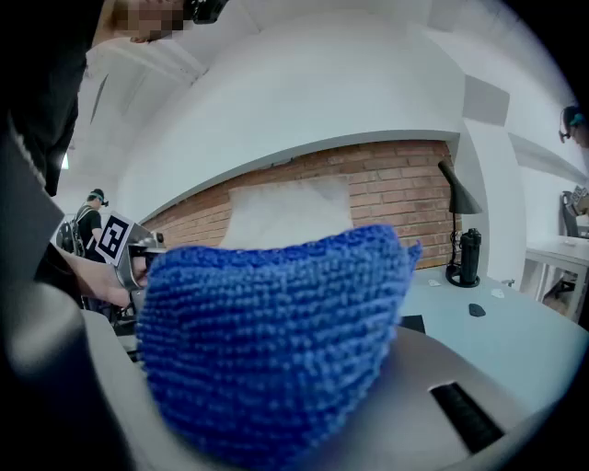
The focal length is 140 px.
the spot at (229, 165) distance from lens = 68.5 cm.
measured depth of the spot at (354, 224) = 66.4 cm.
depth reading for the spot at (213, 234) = 95.6 cm.
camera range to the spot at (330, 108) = 51.2 cm.
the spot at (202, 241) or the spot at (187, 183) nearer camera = The spot at (187, 183).
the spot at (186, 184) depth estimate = 80.9 cm.
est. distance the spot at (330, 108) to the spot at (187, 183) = 100.2 cm.
